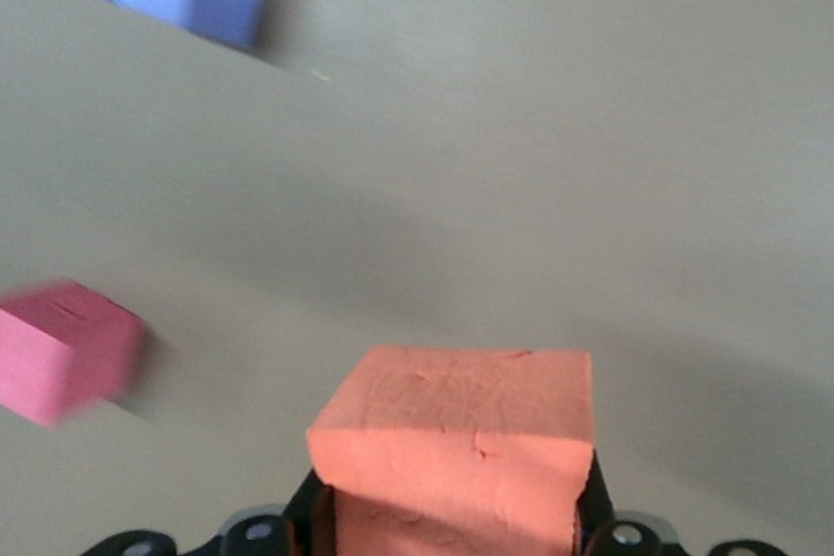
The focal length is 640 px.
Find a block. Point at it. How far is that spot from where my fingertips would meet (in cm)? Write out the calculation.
Where the fingertips would meet: pixel (460, 500), depth: about 16.4 cm
Block: pixel (453, 453), depth: about 13.0 cm
Ahead = object depth - fingertip depth = 13.0 - 16.4 = -3.4 cm
Right of the fingertips: about 0.1 cm
Down from the fingertips: about -2.3 cm
Distance = sqrt(ahead^2 + right^2 + down^2) = sqrt((-3.4)^2 + 0.1^2 + (-2.3)^2) = 4.1 cm
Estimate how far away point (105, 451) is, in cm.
44.6
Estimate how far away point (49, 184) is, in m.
0.418
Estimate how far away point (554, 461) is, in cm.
12.9
